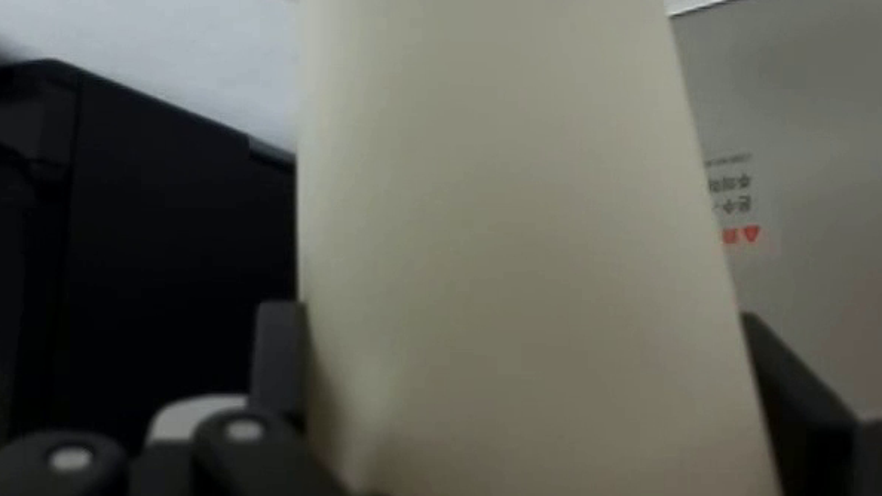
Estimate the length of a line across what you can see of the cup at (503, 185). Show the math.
Real span: about 5.7 cm
Edge pixels: (298, 233), (697, 141)
Span in the image = sqrt((697 - 298)^2 + (233 - 141)^2) = 409 px
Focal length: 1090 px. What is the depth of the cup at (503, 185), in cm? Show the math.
Depth = focal length * real span / span in the image = 1090 * 5.7 / 409 = 15.2 cm
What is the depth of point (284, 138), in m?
0.496
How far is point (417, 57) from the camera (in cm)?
15.0
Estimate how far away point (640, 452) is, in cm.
12.5
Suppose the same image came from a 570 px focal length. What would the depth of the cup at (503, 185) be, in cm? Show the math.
Depth = focal length * real span / span in the image = 570 * 5.7 / 409 = 7.9 cm
